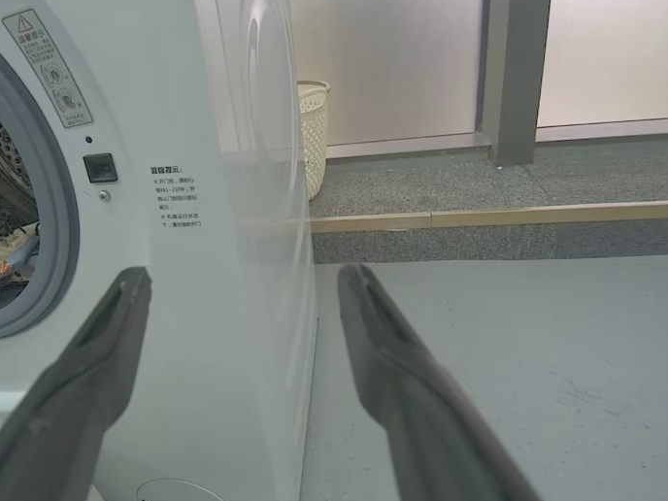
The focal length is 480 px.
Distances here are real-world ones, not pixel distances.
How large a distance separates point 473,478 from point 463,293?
98.3 cm

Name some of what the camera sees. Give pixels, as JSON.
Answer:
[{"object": "pale lattice bin", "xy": [313, 141]}]

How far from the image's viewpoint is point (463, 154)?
1.302 m

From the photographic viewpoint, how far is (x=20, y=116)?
31.2 cm

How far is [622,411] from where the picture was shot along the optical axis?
757mm

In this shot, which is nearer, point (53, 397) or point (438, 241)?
point (53, 397)

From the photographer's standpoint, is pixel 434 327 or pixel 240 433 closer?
pixel 240 433

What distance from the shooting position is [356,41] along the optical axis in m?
1.261

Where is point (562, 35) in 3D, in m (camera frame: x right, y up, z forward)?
(0.544, 0.519, 1.218)

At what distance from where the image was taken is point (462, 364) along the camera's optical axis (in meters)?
0.844

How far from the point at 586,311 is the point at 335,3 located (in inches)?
35.40

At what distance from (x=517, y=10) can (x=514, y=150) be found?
1.060ft

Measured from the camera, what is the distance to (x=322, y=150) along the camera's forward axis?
111.8cm

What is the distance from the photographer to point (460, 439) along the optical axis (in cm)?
7.5

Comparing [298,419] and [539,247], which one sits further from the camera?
[539,247]

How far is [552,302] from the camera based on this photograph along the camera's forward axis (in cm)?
98.3

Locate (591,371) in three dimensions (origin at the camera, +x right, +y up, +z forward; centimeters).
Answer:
(38.8, -18.3, 82.7)

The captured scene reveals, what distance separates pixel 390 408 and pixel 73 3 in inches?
11.79
